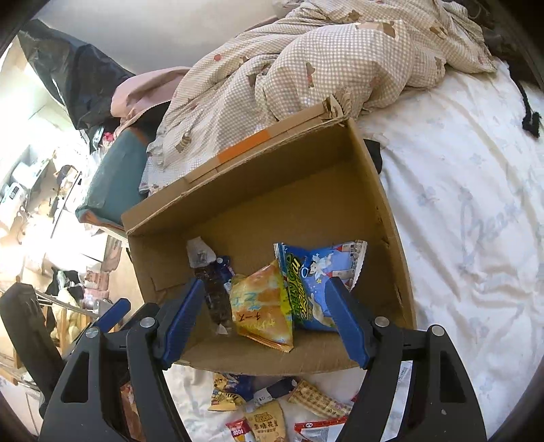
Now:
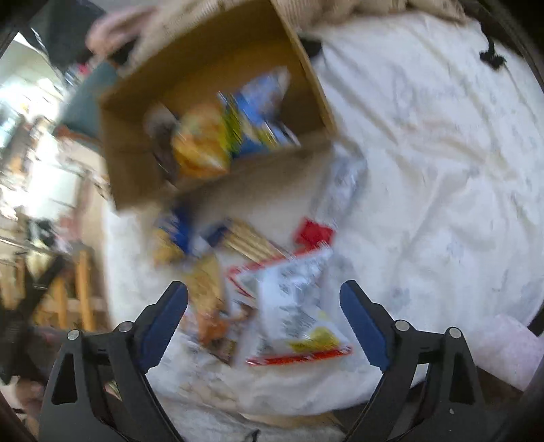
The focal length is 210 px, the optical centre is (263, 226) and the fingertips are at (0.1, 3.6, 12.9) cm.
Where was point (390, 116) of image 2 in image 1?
[455, 264]
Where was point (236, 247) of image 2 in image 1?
[303, 404]
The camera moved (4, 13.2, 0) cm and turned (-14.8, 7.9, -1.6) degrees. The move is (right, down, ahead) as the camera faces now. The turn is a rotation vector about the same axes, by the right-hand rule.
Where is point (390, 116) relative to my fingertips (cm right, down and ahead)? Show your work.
In image 1: (455, 264)
Lens distortion: too large to triangulate
Estimated depth ≈ 18.7 cm
Right of the camera ≈ 14.7 cm
Down from the camera ≈ -12.7 cm
From the fingertips = (right, down, depth) − fingertips = (14.7, -12.7, 18.7) − (0.1, 3.6, 12.9) = (14.6, -16.3, 5.8) cm
Between the fingers? no
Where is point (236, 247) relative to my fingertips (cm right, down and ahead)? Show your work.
In image 1: (303, 404)
Lens distortion: too large to triangulate
Estimated depth ≈ 22.8 cm
Right of the camera = (x − centre x) × depth / focal length = (236 − 263) × 22.8 / 210 = -2.9 cm
Down from the camera = (y − centre y) × depth / focal length = (247 − 226) × 22.8 / 210 = 2.3 cm
From the fingertips = (right, down, depth) − fingertips = (-2.9, 2.3, 22.8) − (0.1, 3.6, 12.9) = (-3.0, -1.3, 9.9) cm
Between the fingers? no
